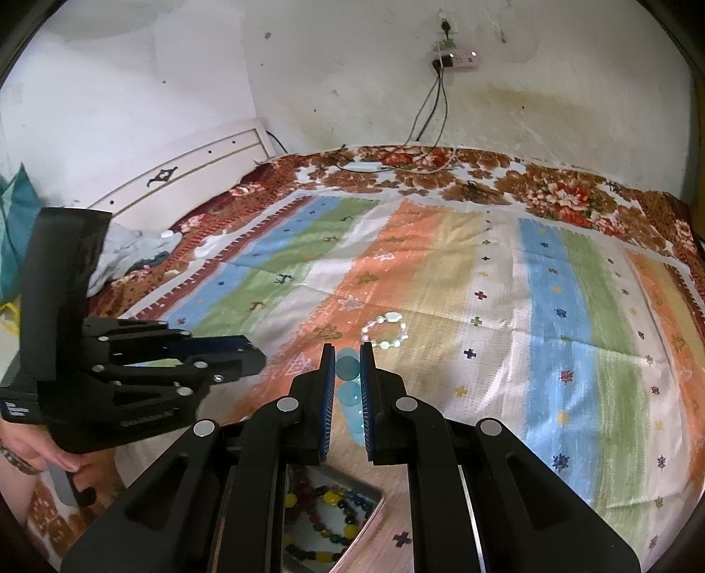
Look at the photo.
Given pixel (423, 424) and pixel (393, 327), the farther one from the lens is pixel (393, 327).
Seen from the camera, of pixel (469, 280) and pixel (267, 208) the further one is pixel (267, 208).
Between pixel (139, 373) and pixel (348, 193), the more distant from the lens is pixel (348, 193).
